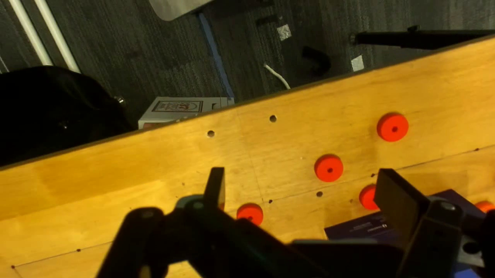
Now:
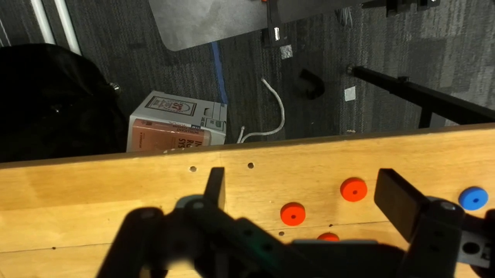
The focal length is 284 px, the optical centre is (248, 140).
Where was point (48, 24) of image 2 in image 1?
[44, 49]
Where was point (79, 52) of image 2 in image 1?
[78, 71]
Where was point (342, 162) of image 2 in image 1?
[375, 97]
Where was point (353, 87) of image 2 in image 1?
[360, 56]
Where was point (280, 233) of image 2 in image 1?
[318, 193]
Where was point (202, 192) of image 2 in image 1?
[225, 159]
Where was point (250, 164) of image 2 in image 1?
[272, 117]
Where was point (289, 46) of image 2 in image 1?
[286, 26]
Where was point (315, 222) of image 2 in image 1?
[355, 174]
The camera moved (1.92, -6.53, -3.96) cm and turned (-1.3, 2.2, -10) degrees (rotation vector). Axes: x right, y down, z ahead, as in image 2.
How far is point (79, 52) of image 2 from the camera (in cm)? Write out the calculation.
In image 1: (78, 71)
Lens distortion: small
Corrected for the turn = (78, 71) rotated by (1.3, -2.2, 10) degrees = (77, 32)
Shift in y = 32 − 52 = -20 px
Pixels from centre = 32 − 140 = -108 px
Depth = (focal length × move down − pixels from centre × move ahead) ÷ shift = (284 × (-6.53) − (-108) × (-3.96)) ÷ (-20) = (-1854.52 − 427.68) ÷ (-20) = -2282.2 ÷ (-20) = 114.1 cm
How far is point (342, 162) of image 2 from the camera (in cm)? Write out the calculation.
In image 1: (375, 97)
Lens distortion: small
Corrected for the turn = (375, 97) rotated by (1.3, -2.2, 10) degrees = (368, 113)
Shift in y = 113 − 162 = -49 px
Pixels from centre = 113 − 140 = -27 px
Depth = (focal length × move down − pixels from centre × move ahead) ÷ shift = (284 × (-6.53) − (-27) × (-3.96)) ÷ (-49) = (-1854.52 − 106.92) ÷ (-49) = -1961.44 ÷ (-49) = 40.0 cm
